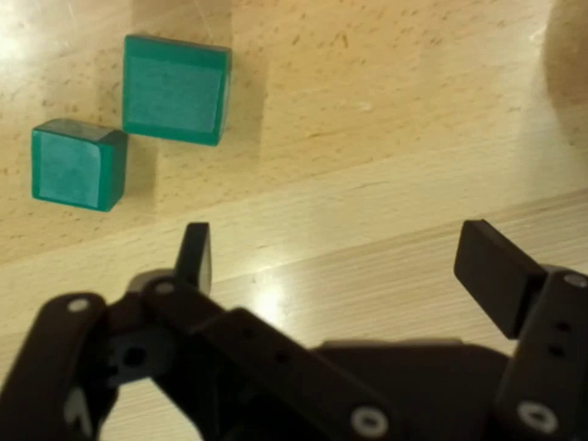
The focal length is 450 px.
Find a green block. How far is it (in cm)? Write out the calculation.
Position in the image: (177, 72)
Edges: (123, 83), (227, 98)
Span in pixels = sqrt((227 - 123)^2 + (98 - 83)^2) = 105 px
Real span ≈ 4.1 cm
Distance from the camera = focal length * real span / span in pixels = 450 * 4.1 / 105 = 17.6 cm
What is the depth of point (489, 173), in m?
0.218
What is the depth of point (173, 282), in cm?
11.5
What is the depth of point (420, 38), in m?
0.194
